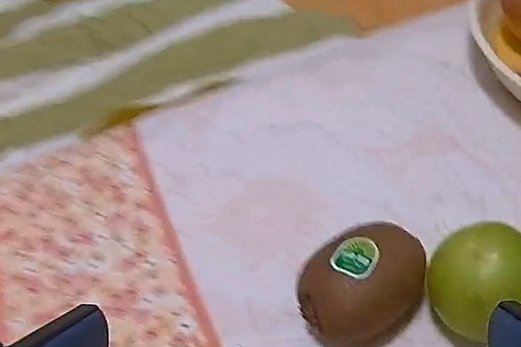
After rotating this photo by 180 degrees, is the brown kiwi to the left or right of the green apple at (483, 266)?
a. right b. left
Answer:
a. right
Tracing a straight line with your finger from the brown kiwi toward the green apple, do you move right or left?
a. right b. left
Answer:
a. right
